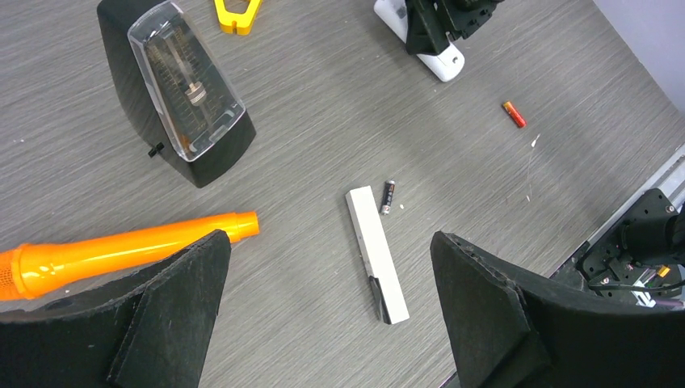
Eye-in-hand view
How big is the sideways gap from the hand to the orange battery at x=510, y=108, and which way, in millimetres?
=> Maybe 243 millimetres right.
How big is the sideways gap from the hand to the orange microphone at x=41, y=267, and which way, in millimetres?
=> Maybe 257 millimetres left.
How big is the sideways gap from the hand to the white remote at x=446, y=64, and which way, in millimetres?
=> Maybe 144 millimetres right.
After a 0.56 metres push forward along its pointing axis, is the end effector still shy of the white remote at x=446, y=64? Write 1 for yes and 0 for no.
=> 0
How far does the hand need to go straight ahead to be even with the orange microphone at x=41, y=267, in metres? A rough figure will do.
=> Around 0.06 metres to go.
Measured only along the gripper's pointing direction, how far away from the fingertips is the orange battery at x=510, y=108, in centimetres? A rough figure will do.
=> About 33 centimetres along the axis.
